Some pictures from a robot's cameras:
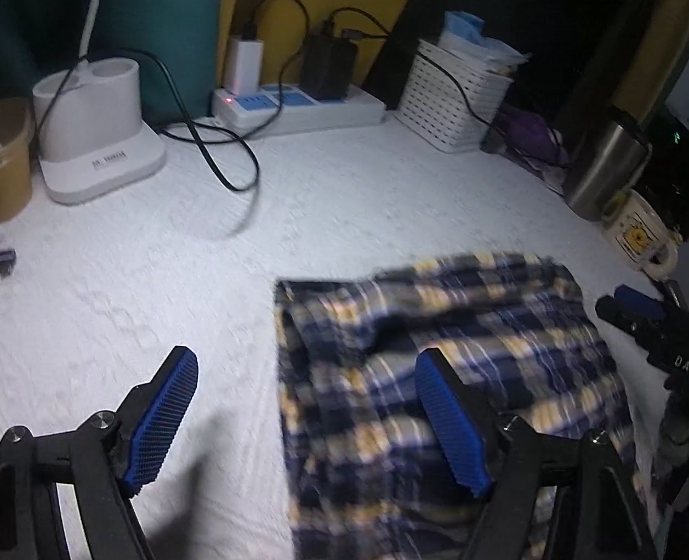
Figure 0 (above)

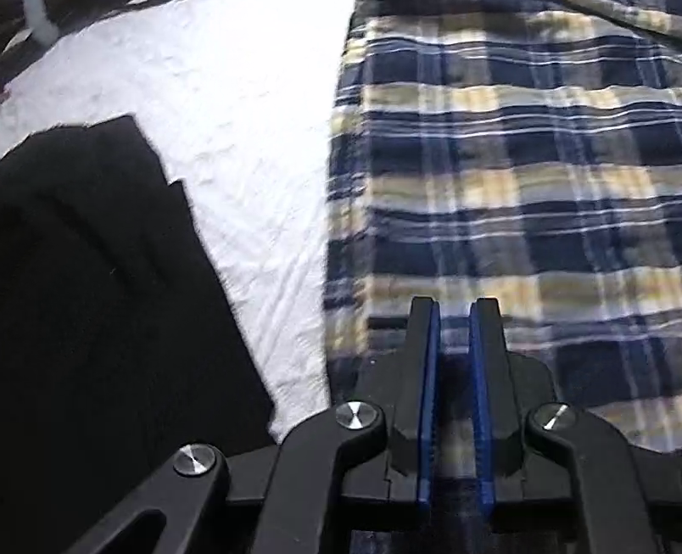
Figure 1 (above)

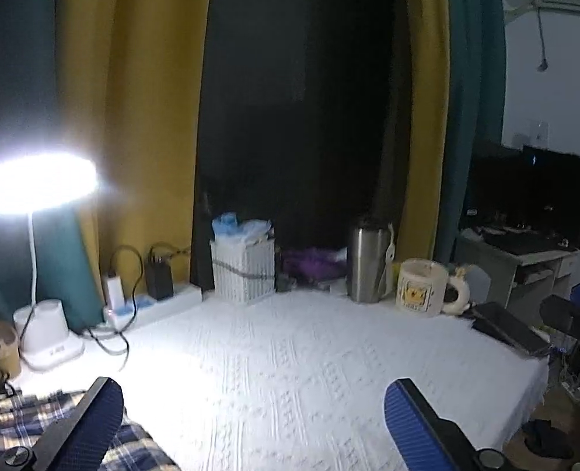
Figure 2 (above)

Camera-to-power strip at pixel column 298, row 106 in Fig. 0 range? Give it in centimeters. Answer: 29.5 cm.
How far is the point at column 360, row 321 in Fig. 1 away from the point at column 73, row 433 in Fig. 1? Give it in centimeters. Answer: 9.3 cm.
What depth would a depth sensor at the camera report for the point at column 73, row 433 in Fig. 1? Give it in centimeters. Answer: 13.5 cm.
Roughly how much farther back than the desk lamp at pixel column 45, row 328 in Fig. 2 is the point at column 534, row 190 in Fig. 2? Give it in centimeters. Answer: 111.3 cm.
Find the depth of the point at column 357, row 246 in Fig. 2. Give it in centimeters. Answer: 66.7 cm.
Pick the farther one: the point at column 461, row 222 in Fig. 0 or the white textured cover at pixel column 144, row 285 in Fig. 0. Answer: The point at column 461, row 222 in Fig. 0.
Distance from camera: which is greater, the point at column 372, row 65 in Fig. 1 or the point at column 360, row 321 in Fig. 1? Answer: The point at column 372, row 65 in Fig. 1.
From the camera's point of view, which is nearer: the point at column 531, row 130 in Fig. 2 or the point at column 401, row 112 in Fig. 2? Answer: The point at column 401, row 112 in Fig. 2.
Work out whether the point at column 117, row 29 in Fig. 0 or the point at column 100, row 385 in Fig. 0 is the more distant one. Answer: The point at column 117, row 29 in Fig. 0.
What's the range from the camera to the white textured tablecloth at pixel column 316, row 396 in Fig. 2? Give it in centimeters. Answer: 43.0 cm.
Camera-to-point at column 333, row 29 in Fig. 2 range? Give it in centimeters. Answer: 88.7 cm.
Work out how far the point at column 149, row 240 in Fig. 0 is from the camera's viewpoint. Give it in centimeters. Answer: 18.2 cm.
